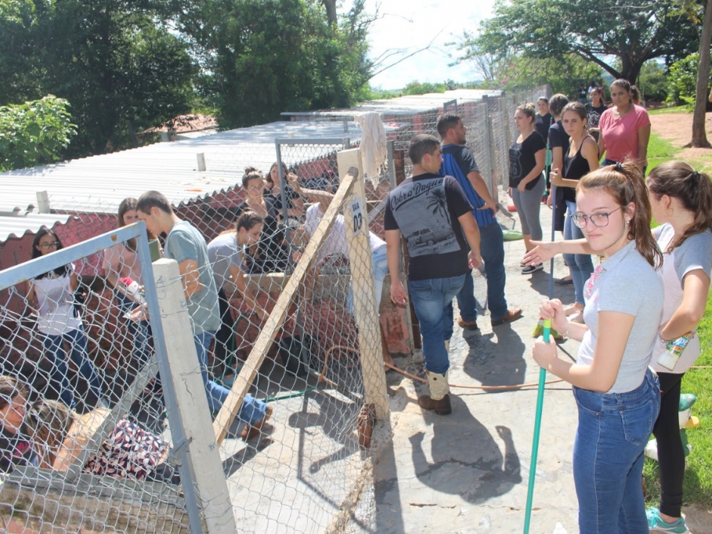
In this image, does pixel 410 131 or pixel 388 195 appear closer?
pixel 388 195

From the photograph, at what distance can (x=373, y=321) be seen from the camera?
166 inches

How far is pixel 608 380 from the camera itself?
211cm

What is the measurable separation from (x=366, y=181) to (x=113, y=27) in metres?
16.5

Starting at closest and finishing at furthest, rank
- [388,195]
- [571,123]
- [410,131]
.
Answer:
[388,195], [571,123], [410,131]

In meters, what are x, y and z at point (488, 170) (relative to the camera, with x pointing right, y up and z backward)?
(2.15, 1.57, -10.16)

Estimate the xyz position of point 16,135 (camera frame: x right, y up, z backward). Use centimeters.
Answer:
(-530, 206, -977)

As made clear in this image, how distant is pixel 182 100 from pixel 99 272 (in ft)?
59.8

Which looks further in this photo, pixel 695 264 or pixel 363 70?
pixel 363 70

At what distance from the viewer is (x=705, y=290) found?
2525mm

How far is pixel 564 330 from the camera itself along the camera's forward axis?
2584 millimetres

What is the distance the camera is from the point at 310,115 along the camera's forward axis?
16.5 meters

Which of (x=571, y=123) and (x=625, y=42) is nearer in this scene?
(x=571, y=123)

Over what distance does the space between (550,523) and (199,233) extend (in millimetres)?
2653

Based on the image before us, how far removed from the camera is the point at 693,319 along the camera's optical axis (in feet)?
8.04

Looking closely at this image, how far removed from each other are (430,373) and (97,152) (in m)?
19.1

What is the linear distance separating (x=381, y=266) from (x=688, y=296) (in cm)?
278

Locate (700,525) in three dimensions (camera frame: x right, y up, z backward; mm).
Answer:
(1674, -1258, -3045)

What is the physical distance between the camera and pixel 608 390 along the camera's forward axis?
2160 mm

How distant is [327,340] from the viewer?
535cm

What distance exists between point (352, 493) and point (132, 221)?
2.50 meters

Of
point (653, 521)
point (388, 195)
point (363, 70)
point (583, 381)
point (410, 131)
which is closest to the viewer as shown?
point (583, 381)

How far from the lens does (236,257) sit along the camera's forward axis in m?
4.96
